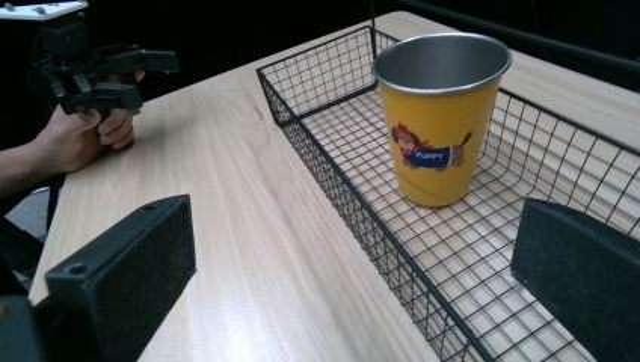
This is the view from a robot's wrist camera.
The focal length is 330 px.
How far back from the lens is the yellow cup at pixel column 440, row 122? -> 20.2 cm
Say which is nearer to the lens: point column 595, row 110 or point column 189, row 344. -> point column 189, row 344
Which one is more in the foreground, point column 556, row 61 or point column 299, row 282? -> point column 299, row 282
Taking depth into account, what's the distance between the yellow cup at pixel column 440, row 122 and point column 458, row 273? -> 10.5 cm
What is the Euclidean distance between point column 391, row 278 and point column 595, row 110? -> 27.1 cm
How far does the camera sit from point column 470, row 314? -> 20.4 cm
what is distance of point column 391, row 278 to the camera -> 23.4 cm
